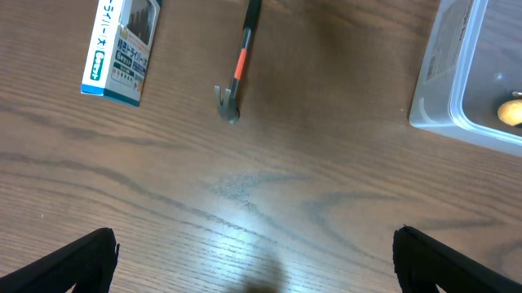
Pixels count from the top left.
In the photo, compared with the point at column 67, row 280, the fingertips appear higher.
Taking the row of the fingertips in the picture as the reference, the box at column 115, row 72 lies above it.
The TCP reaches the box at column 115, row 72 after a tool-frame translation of 5 inches to the left, 1 inch up and 7 inches forward.
